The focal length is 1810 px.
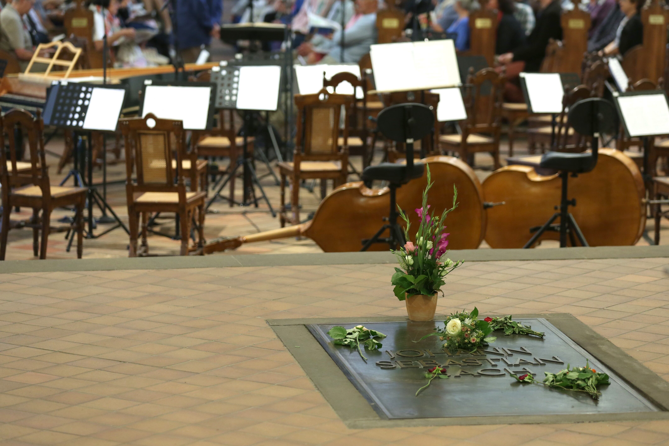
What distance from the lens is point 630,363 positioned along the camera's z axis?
6.55 m

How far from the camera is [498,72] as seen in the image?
74.6 feet

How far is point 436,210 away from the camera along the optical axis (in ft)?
37.9

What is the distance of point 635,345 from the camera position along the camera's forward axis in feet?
23.0

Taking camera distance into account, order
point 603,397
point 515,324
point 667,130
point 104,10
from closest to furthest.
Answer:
point 603,397
point 515,324
point 667,130
point 104,10

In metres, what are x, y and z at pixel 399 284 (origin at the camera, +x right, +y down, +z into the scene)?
(0.26, 0.24, 7.25)

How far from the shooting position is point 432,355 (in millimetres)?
6645

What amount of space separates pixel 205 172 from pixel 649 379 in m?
8.97

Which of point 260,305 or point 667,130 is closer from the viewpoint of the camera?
point 260,305

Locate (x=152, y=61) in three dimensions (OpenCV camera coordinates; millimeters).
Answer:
(-2418, -2144, 23984)

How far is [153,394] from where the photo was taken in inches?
237

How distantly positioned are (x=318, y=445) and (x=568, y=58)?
18284 mm

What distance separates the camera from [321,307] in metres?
7.91

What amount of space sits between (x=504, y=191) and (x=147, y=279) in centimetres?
406

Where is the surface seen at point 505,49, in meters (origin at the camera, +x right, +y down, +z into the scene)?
(2.30, -2.33, 24.30)

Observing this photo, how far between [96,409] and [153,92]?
803 centimetres

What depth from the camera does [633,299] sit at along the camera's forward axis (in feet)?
27.0

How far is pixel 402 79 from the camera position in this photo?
1260cm

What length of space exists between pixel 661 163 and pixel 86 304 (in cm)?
1122

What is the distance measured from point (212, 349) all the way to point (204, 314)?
872mm

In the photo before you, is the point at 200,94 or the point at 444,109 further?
the point at 444,109

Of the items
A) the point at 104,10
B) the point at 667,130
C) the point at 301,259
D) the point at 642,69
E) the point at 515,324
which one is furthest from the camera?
the point at 642,69

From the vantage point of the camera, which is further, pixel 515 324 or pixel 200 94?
pixel 200 94
